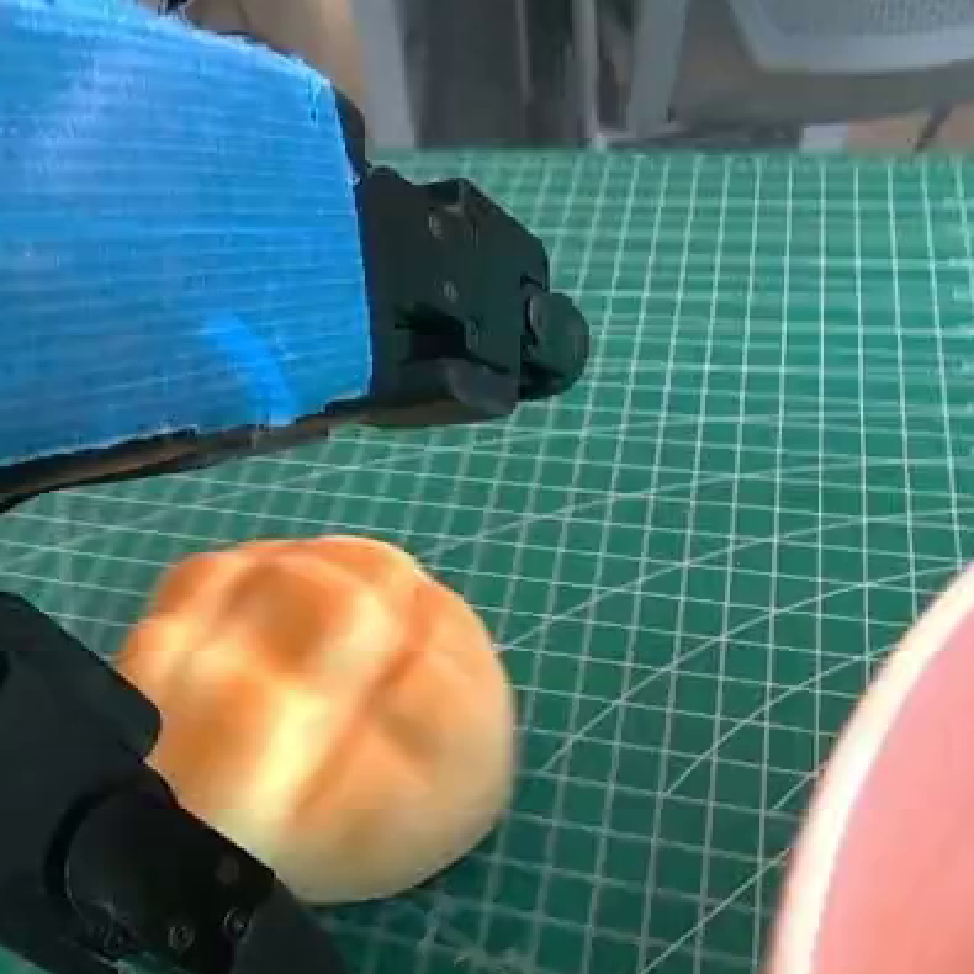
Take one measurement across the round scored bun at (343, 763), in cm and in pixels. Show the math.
True size ≈ 7.0 cm
Opposite edges: (271, 540), (387, 896)
Size in the image = sqrt((387 - 271)^2 + (896 - 540)^2) = 374 px
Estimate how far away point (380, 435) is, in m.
0.262
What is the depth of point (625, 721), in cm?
20.1
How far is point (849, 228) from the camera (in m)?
0.282
